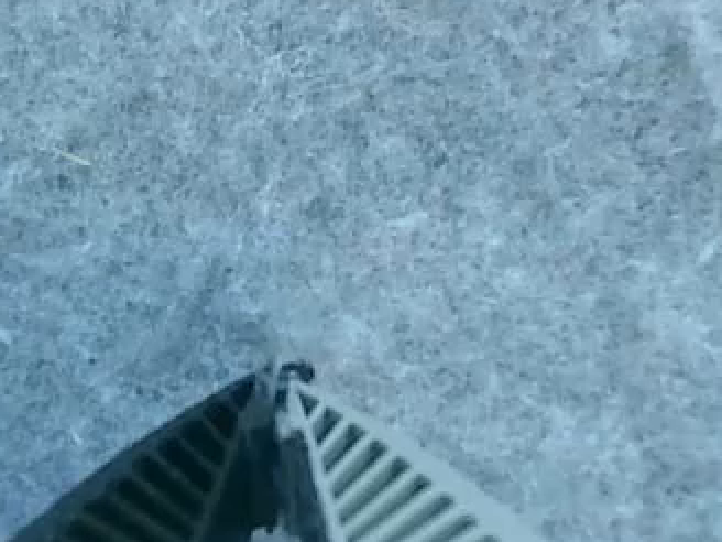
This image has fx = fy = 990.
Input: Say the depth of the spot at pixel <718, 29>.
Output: 0.134 meters, roughly.
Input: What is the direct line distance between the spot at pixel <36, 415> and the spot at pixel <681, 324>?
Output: I'd say 0.086 meters.
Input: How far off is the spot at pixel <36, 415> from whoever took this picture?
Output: It's 0.132 meters away.
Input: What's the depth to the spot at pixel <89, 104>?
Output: It's roughly 0.135 meters from the lens.
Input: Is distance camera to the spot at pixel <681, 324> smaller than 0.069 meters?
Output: No.
